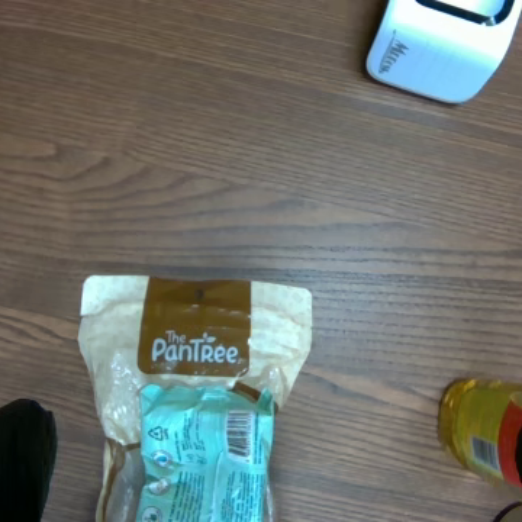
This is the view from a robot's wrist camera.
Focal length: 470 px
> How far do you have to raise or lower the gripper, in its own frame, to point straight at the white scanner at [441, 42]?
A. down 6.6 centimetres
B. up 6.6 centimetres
B
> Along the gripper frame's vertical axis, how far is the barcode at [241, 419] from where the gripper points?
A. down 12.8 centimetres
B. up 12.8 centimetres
A
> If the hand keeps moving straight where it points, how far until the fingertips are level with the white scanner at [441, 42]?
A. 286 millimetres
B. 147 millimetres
A
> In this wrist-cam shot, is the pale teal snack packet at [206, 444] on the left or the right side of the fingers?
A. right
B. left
B
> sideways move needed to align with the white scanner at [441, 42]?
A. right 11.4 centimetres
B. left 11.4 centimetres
A
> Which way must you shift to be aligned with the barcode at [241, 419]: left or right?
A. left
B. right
A
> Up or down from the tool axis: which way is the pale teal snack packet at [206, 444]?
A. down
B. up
A
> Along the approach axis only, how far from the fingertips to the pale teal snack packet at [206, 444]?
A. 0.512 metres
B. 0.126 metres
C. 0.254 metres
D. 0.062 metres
B
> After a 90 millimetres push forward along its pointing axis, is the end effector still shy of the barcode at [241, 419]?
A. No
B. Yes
B
